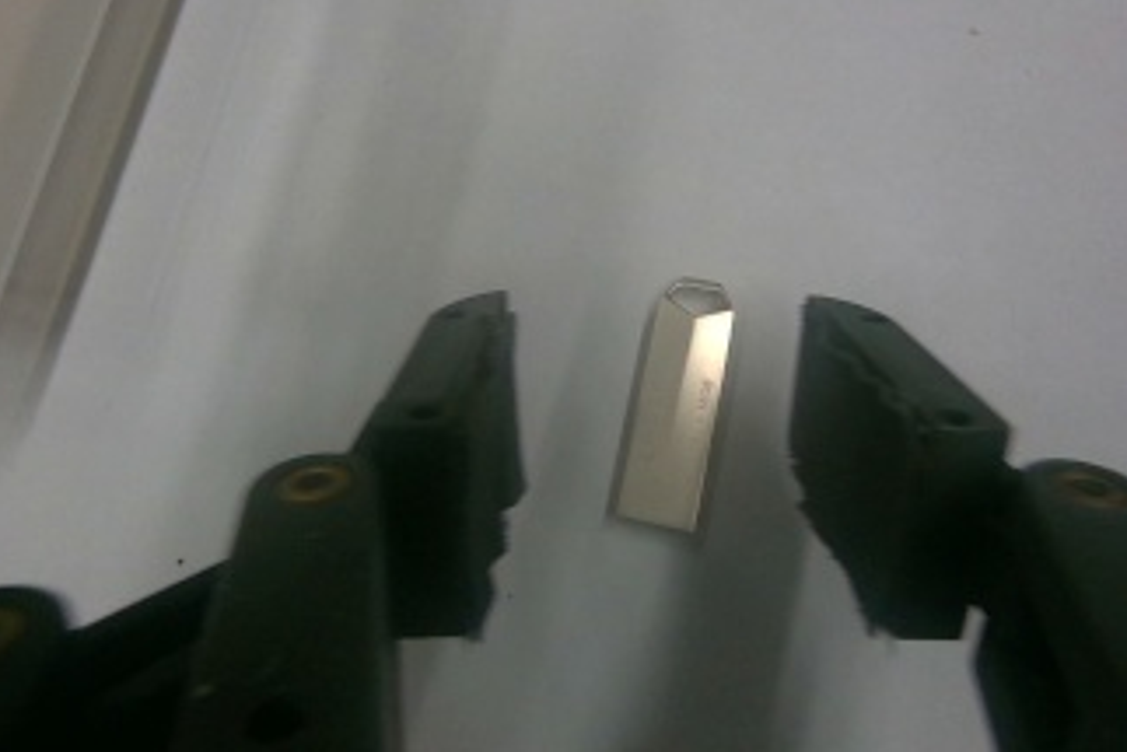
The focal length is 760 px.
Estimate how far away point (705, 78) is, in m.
0.133
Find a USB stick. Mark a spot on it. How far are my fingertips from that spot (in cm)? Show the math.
Where the fingertips would meet: at (649, 383), depth ≈ 11.4 cm
USB stick: at (677, 403), depth ≈ 11.9 cm
Forward = object depth - fingertip depth = 11.9 - 11.4 = 0.5 cm
Right of the fingertips ≈ 0.5 cm
Down from the fingertips ≈ 0.4 cm
Straight-line distance = √(forward² + right² + down²) = √(0.5² + 0.5² + 0.4²) = 0.8 cm
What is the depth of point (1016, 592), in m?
0.065
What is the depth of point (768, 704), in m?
0.108
